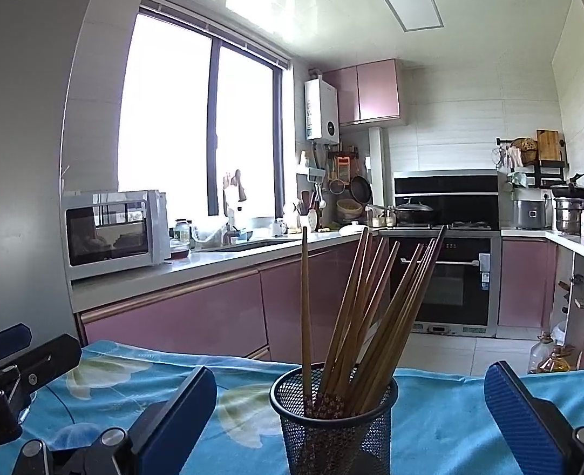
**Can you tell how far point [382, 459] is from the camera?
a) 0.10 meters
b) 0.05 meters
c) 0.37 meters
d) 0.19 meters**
d

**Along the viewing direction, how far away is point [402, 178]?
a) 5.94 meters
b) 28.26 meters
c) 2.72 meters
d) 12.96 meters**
c

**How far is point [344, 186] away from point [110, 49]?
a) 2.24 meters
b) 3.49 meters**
a

